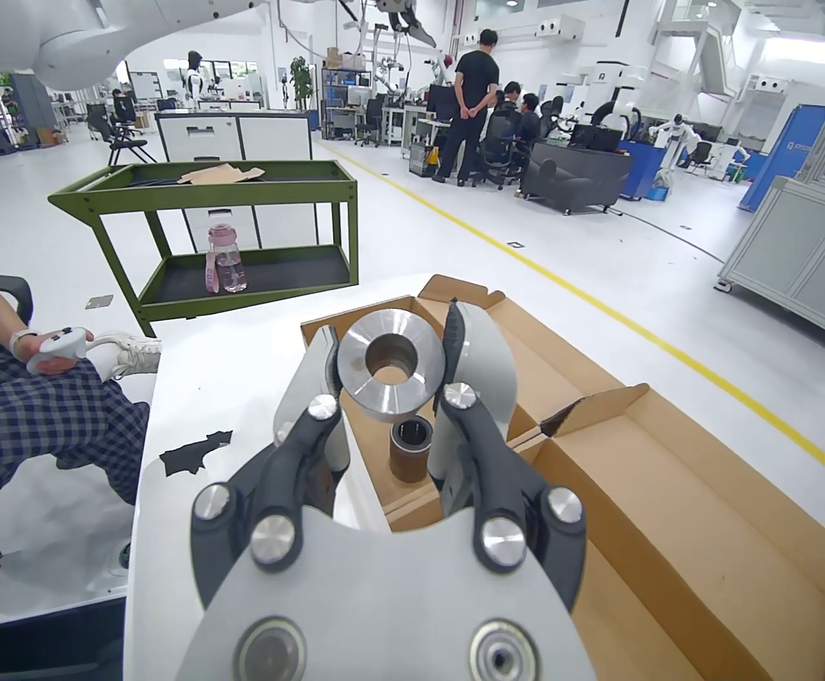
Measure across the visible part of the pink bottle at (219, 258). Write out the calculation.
True size ≈ 10.4 cm
Endpoints: (206, 258), (240, 258)
Apparent size = 240 − 206 = 34 px
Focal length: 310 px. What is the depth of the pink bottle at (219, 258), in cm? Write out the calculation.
Depth = focal length × true size ÷ apparent size = 310 × 10.4 ÷ 34 = 94.8 cm
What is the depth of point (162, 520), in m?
0.325
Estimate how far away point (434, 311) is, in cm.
54.0
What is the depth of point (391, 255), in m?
2.269
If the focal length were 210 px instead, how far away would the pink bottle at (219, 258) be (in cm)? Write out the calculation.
Depth = focal length × true size ÷ apparent size = 210 × 10.4 ÷ 34 = 64.2 cm
